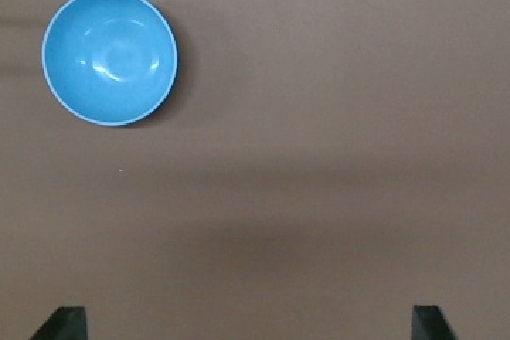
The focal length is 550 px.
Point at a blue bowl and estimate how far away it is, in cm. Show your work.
Pixel: (109, 53)
Opposite edges: (43, 57), (176, 57)
Span in the image = 176 − 43 = 133 px
Actual span ≈ 13.1 cm
Depth = focal length × actual span / span in the image = 550 × 13.1 / 133 = 54.2 cm
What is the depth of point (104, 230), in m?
0.612
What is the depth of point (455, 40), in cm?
58.7
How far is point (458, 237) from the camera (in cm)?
60.6
